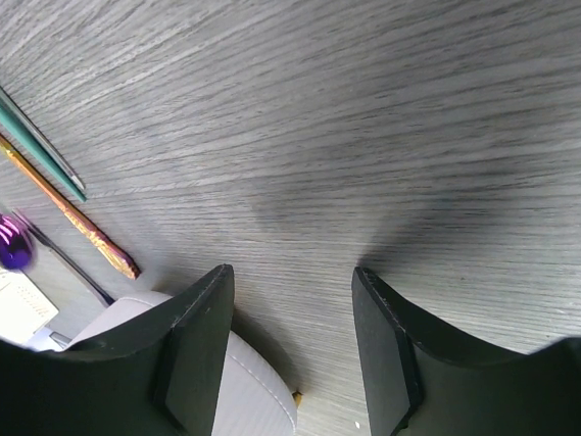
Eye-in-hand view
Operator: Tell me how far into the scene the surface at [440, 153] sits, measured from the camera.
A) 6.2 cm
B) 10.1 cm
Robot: B
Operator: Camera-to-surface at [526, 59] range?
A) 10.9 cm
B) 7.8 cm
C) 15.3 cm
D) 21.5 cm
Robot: B
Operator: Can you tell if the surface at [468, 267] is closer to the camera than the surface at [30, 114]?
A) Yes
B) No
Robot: A
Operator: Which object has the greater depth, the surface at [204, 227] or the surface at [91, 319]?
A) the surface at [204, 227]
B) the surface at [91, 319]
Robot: B
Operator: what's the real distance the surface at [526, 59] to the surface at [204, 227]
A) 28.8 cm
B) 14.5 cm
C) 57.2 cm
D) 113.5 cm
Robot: B
